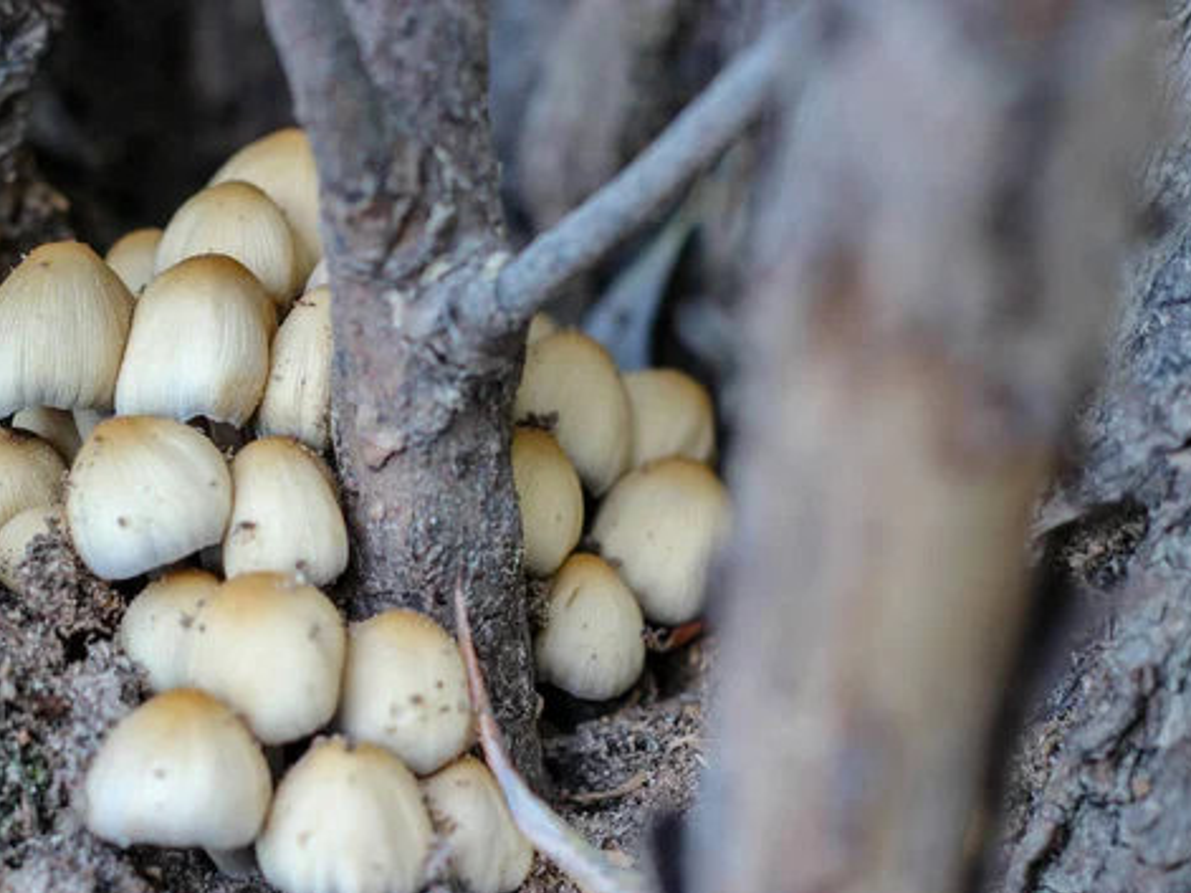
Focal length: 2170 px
what is distance of the mushroom cluster at (223, 555) to the camera
Give it in mm. Digits only.
300
Compute the depth of the thin branch in camera coordinates. Give it in mm. Digits only.
248
How far does the camera sit from the mushroom cap at (178, 777) in mm? Digits only.
266
